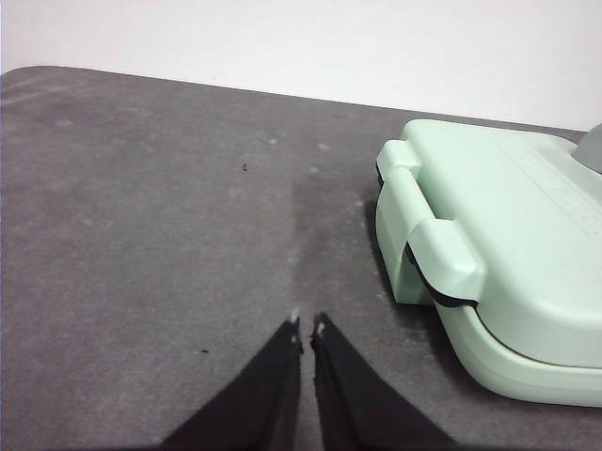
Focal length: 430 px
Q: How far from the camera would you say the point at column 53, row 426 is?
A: 20.5 cm
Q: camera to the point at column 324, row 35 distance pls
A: 65.4 cm
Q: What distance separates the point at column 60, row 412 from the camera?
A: 21.2 cm
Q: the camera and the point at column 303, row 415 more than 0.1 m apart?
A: Yes
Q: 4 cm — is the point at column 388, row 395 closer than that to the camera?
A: No
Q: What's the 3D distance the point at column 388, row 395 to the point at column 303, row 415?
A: 16.6 cm
